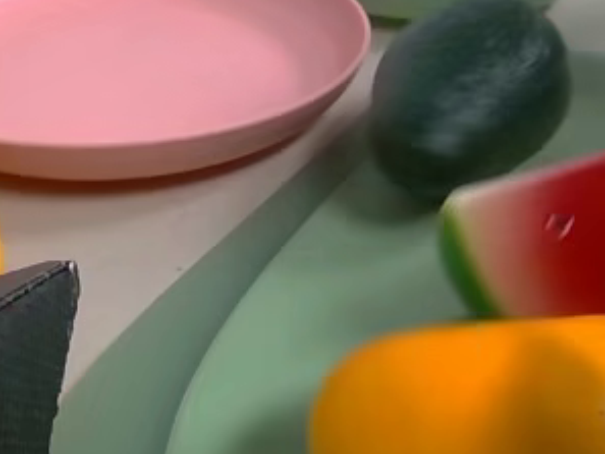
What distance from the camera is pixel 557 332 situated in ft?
0.414

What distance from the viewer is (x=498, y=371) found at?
0.122m

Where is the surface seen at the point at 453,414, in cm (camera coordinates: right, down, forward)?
(2.2, 2.8, 11.8)

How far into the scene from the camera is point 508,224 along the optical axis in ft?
0.552

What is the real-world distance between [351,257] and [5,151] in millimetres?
104

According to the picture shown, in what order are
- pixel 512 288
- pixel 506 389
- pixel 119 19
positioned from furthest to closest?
1. pixel 119 19
2. pixel 512 288
3. pixel 506 389

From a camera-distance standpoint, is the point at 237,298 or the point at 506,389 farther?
the point at 237,298

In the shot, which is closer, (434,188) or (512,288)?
(512,288)

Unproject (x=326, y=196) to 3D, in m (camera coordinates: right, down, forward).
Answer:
(0.007, -0.009, 0.243)

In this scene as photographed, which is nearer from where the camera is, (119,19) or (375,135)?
(375,135)

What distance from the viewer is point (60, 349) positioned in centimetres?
9.6

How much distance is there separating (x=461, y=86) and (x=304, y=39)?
0.122 m

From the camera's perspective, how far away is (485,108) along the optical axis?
223 millimetres

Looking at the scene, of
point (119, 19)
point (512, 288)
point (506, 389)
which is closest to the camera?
point (506, 389)

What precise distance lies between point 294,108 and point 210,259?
5.7cm

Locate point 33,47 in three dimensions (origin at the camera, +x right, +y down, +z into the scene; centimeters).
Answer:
(-11.0, -7.4, 32.5)

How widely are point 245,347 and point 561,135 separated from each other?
147mm

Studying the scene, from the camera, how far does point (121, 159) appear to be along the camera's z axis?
0.230 metres

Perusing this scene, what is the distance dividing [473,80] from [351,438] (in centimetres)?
13.2

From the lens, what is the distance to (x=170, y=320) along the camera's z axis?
0.199 metres

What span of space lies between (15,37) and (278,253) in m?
0.181

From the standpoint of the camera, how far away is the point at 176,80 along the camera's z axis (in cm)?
31.0

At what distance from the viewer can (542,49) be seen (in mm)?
234
